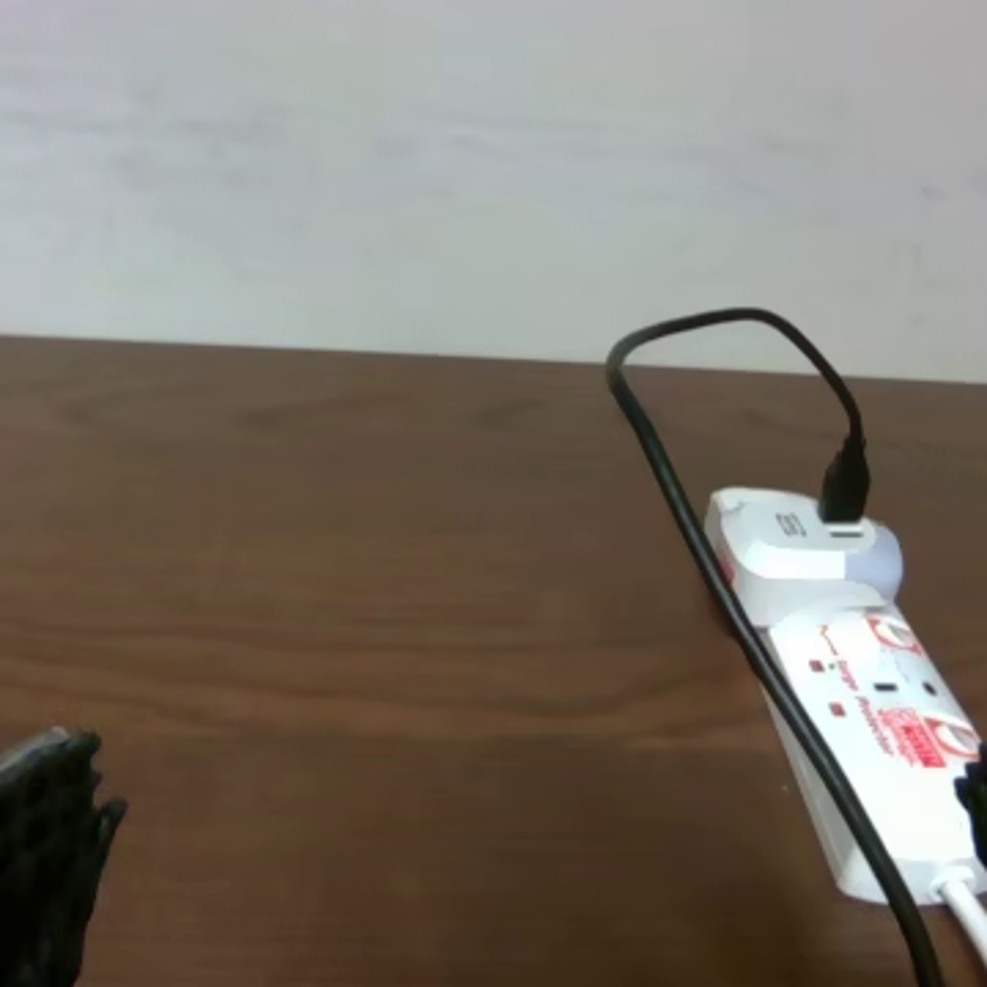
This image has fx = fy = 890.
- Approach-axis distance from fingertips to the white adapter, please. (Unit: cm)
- 23.0cm
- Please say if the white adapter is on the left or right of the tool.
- right
